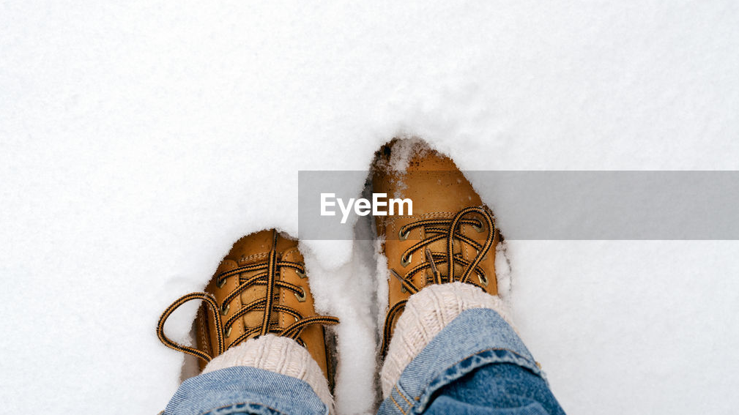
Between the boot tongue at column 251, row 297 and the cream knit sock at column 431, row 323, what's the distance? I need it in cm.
~18.1 cm
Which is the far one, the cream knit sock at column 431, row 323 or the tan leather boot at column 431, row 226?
the tan leather boot
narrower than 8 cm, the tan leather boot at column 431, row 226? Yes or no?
no
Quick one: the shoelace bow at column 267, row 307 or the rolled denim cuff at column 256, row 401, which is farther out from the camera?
the shoelace bow
